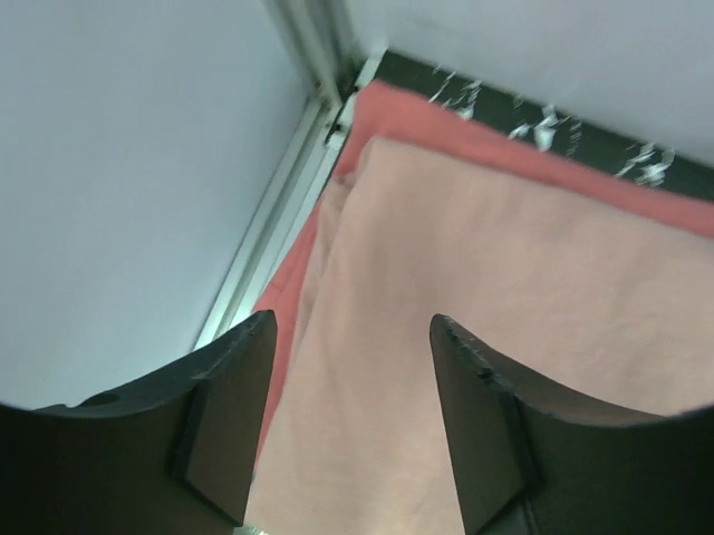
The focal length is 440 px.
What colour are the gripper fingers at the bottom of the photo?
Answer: Black or very dark grey
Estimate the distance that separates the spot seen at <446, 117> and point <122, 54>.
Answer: 16.5 centimeters
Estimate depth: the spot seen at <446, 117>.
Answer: 24.6 centimeters
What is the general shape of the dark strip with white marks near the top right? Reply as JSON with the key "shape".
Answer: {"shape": "long rectangle"}
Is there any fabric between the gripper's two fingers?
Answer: Yes, there is fabric visible between the two fingers.
